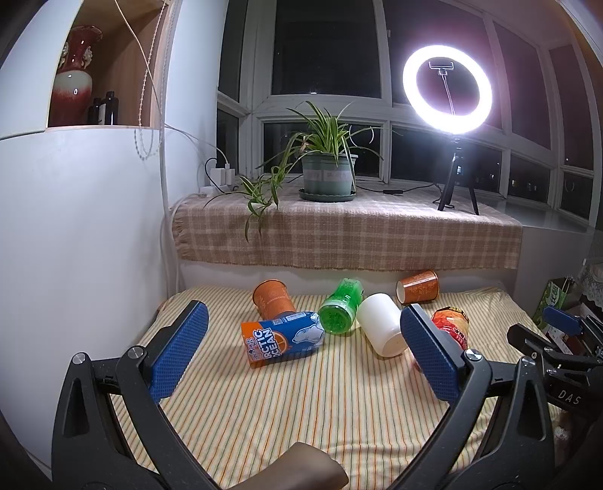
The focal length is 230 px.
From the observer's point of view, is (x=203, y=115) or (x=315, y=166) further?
(x=203, y=115)

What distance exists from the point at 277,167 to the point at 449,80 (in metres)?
0.514

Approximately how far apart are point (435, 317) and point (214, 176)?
25.81 inches

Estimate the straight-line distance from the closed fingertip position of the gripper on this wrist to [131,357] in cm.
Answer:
9.5

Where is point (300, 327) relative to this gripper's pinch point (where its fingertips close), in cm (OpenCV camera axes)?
(-0.3, 9.6, 19.0)

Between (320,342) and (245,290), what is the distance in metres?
0.248

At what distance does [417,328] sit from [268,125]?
119.8cm

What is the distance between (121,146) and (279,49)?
1.077 meters

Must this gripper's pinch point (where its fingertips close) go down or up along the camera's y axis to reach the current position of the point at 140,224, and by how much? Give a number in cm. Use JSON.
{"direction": "up", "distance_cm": 6.1}

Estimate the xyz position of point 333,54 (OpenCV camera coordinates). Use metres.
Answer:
(0.165, -0.972, 0.945)

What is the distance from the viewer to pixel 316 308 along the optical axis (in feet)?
1.507

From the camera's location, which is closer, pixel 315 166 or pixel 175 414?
pixel 175 414

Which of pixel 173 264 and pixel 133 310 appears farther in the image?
pixel 173 264

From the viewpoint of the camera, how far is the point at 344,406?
23.8 cm

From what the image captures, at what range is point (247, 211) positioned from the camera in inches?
18.48

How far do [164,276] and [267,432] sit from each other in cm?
42.6

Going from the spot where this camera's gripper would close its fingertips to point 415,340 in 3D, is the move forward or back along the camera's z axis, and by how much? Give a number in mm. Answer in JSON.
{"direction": "back", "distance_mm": 44}

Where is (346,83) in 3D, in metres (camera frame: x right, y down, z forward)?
(0.228, -0.798, 0.992)

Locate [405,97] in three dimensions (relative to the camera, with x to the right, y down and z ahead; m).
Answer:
(0.548, -0.741, 0.979)

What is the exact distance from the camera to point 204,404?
0.228 m

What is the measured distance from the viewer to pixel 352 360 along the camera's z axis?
1.053ft

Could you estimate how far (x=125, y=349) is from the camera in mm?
316

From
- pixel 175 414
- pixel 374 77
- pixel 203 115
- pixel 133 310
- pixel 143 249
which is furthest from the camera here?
pixel 374 77

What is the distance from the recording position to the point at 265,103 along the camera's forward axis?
1.027m

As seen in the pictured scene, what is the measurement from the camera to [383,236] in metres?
0.459

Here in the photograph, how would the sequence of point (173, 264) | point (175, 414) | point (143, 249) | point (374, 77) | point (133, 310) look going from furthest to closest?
point (374, 77), point (173, 264), point (143, 249), point (133, 310), point (175, 414)

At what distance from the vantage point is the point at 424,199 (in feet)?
2.077
